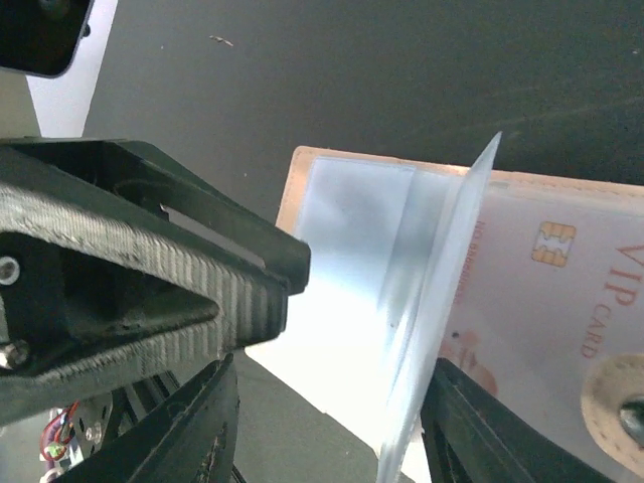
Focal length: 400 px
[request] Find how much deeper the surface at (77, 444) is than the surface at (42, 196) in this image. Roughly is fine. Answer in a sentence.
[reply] In this image, the surface at (77, 444) is behind the surface at (42, 196) by roughly 10 inches.
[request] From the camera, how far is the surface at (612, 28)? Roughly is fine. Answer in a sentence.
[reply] The distance between the lens and the surface at (612, 28) is 4 inches.
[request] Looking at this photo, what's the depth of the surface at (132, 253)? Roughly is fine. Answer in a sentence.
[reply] The distance between the lens and the surface at (132, 253) is 3 inches.
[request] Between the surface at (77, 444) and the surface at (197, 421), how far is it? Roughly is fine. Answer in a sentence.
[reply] The distance separating the surface at (197, 421) and the surface at (77, 444) is roughly 14 inches.
